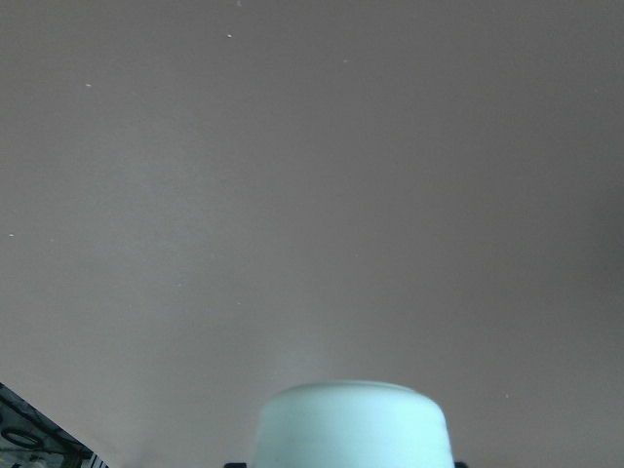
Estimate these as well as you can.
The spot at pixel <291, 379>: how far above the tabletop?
It's 0.0 centimetres up.

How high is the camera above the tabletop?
It's 26.6 centimetres up.

